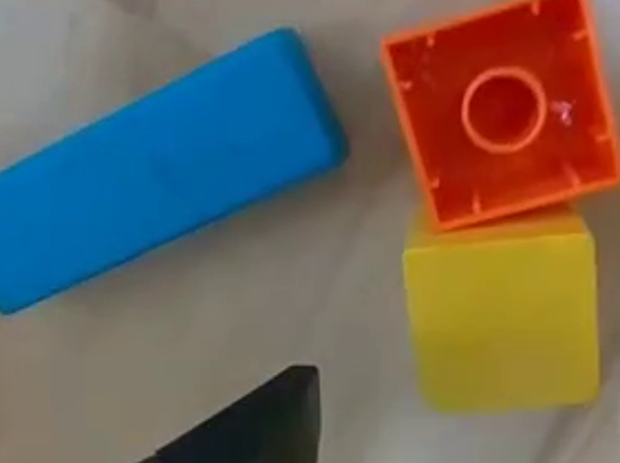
(1) Seen from the camera, is the motion left or right when the hand shifts sideways from where the yellow cube at (499, 276) is to where the longer smooth blue bar is?
a. right b. left
Solution: b. left
(2) Which side should I shove the orange cube at (495, 71) from, left or right, so it slides out of the frame across the more distant side edge?
a. left b. right
Solution: b. right
(3) Suppose the camera faces due south. Is the yellow cube at (499, 276) on the east or west side of the longer smooth blue bar?
a. east b. west
Solution: b. west
(4) If this photo were turned upside down, which would then appear lower in it: the yellow cube at (499, 276) or the longer smooth blue bar?
a. the yellow cube b. the longer smooth blue bar
Solution: b. the longer smooth blue bar
